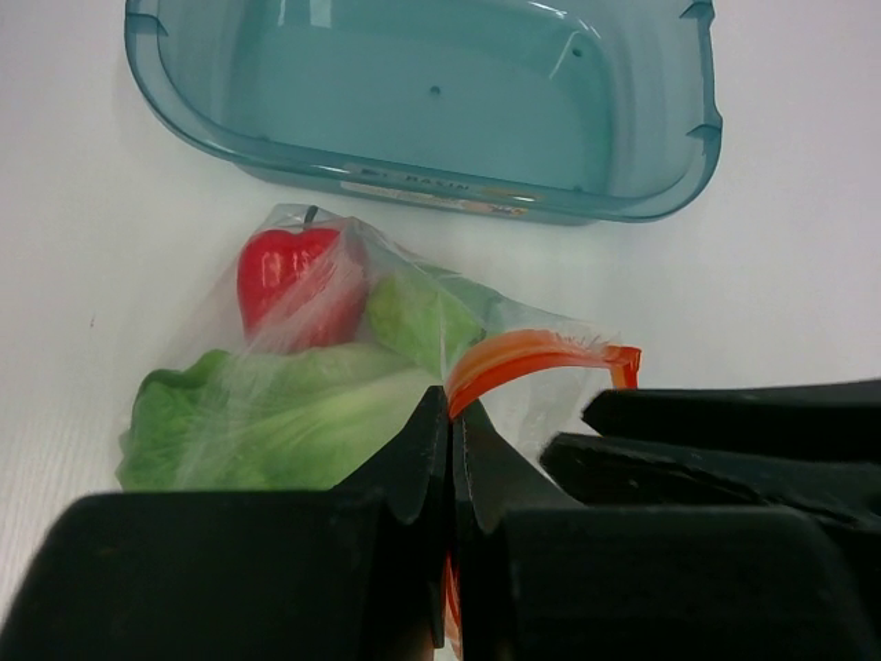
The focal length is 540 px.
Please check if the red pepper near column 300, row 278's width goes beyond 4.3 cm. Write 1 for yes and 0 for no. 1
Can you tell how far the red pepper near column 300, row 278 is from the camera? Use centimeters. Digits only. 31.0
